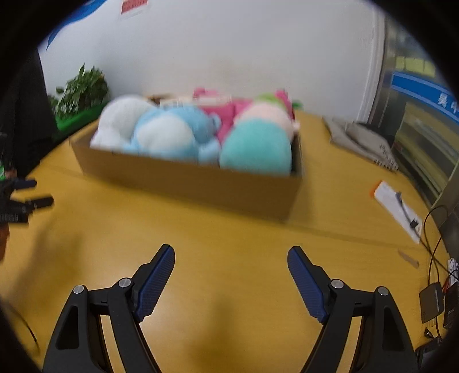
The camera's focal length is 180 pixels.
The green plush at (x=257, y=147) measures 8.1 centimeters across.
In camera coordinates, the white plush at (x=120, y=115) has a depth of 25.7 centimeters.
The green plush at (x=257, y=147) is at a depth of 18.4 centimeters.
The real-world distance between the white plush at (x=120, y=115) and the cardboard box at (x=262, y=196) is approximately 29.1 centimeters.
